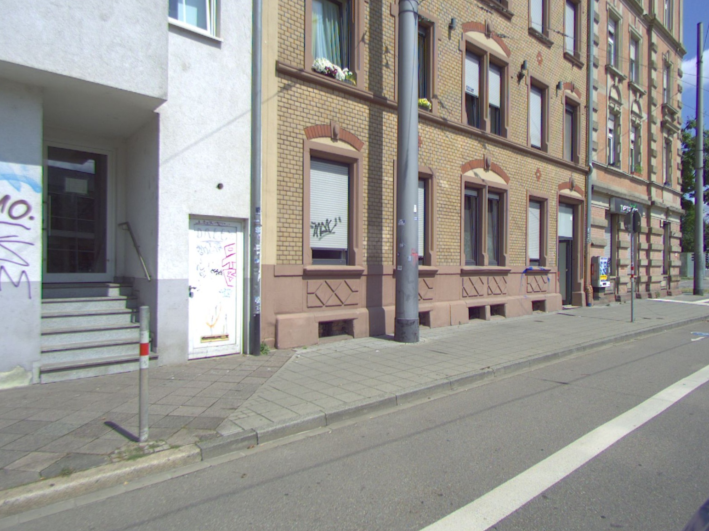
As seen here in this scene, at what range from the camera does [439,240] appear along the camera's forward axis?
10.3m

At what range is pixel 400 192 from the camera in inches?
328

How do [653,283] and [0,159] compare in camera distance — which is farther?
[653,283]

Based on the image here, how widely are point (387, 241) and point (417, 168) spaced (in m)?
1.77

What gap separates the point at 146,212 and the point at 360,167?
383cm

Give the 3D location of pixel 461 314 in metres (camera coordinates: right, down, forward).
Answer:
(2.53, 1.10, 10.72)

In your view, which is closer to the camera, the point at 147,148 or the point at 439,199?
the point at 147,148

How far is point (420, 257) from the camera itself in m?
10.4

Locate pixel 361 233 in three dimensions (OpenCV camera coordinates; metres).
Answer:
(0.14, -0.59, 8.78)

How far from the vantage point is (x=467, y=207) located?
11722mm

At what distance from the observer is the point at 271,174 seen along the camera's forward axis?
7.53 metres

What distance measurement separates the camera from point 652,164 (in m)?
19.2

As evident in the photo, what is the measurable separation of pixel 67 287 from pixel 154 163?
2.20m

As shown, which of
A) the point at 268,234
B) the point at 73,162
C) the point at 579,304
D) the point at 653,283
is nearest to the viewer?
the point at 268,234

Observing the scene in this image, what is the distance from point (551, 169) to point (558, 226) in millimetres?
1731

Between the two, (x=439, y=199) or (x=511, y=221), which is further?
(x=511, y=221)

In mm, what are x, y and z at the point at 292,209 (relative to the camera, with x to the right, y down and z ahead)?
(-1066, -925, 7800)

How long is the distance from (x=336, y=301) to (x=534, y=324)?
5143mm

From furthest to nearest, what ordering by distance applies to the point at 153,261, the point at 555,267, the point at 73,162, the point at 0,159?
the point at 555,267, the point at 73,162, the point at 153,261, the point at 0,159

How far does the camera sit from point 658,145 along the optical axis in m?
19.5

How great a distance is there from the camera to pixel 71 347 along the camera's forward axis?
590cm

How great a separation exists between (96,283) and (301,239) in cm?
328

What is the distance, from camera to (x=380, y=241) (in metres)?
9.13
